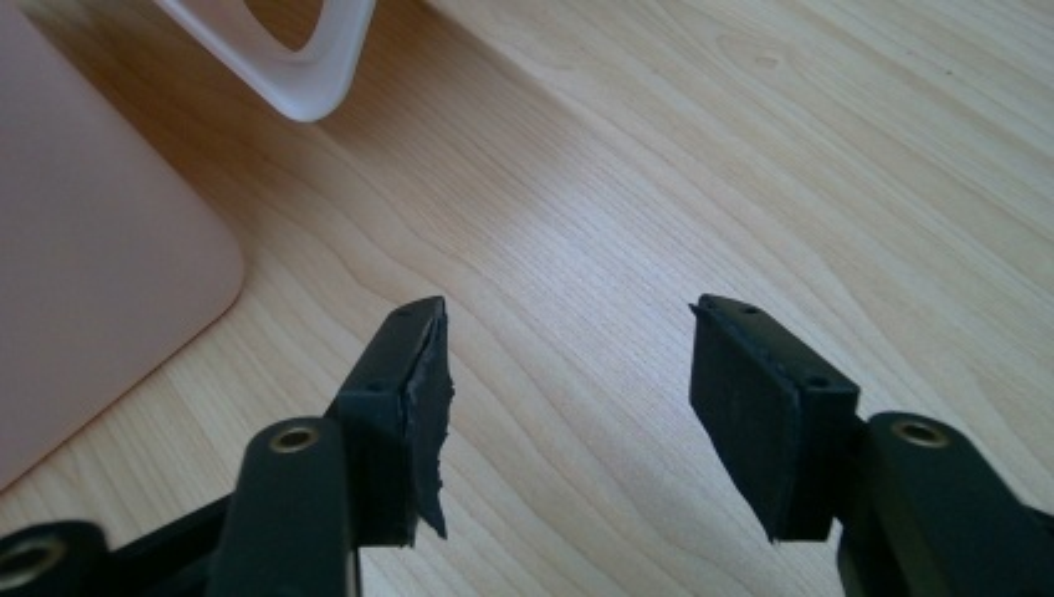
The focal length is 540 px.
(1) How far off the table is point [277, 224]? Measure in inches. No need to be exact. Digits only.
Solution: 0
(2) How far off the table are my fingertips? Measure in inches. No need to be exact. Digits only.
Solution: 3
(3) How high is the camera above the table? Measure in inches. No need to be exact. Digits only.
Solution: 7
